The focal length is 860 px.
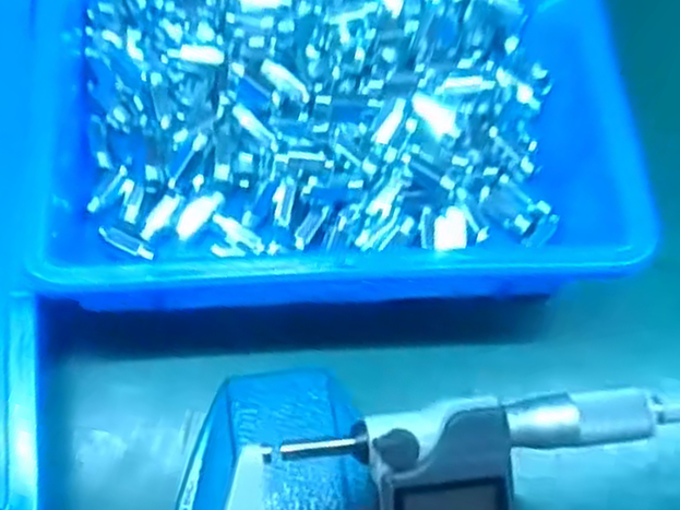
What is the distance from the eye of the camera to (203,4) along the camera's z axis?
40.2cm

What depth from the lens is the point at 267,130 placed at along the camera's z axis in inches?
15.47

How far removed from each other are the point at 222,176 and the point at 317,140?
0.05m

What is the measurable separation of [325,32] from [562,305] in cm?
17.0

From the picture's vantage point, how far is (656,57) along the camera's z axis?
58.6cm

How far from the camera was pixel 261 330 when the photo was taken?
408mm

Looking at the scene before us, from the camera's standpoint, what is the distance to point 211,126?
389 mm

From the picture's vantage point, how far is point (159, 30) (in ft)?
1.30

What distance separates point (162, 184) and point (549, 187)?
6.99 inches

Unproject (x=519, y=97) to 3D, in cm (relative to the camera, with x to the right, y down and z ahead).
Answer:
(8.3, -7.4, 41.4)

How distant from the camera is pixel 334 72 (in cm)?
39.7

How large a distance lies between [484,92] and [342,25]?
0.07 metres

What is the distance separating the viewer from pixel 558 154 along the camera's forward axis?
40.5 centimetres

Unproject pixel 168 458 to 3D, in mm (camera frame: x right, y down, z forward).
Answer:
(-72, 85, 351)

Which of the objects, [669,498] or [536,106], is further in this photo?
[536,106]

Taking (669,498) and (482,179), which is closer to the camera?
(669,498)

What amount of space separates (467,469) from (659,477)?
14.2cm

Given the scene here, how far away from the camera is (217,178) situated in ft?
1.25

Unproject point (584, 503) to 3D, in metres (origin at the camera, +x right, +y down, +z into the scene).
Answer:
(0.099, 0.102, 0.364)

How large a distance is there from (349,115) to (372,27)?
0.149 ft
